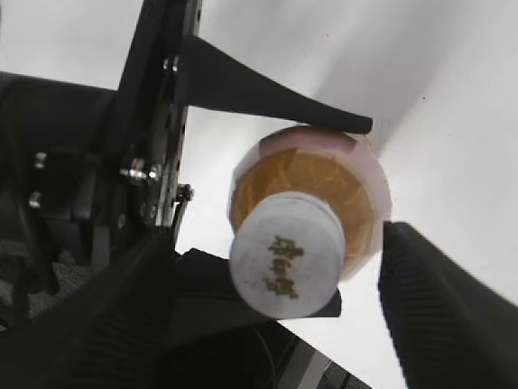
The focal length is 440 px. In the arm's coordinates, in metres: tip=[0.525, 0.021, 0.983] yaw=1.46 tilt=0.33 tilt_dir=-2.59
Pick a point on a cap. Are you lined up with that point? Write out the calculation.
Cap: pixel (287, 254)
Spot straight below the gripper: (278, 256)
Offset right in the image ≈ 0.005 m
Offset up in the image ≈ 0.005 m
Image right, in the arm's axes = (cos(yaw), sin(yaw)) = (cos(1.46), sin(1.46)) = (0.111, 0.994)
Image up, in the arm's axes = (-sin(yaw), cos(yaw)) = (-0.994, 0.111)
Move = offset right × image right + offset up × image up = 0.005 × (0.111, 0.994) + 0.005 × (-0.994, 0.111) = (-0.004, 0.006) m
Goal = tip + move = (0.525, 0.021) + (-0.004, 0.006) = (0.521, 0.027) m
Length of the move = √((-0.004)² + 0.006²) = 0.007 m
Lined up (within 0.02 m)? 0.007 < 0.02, so yes
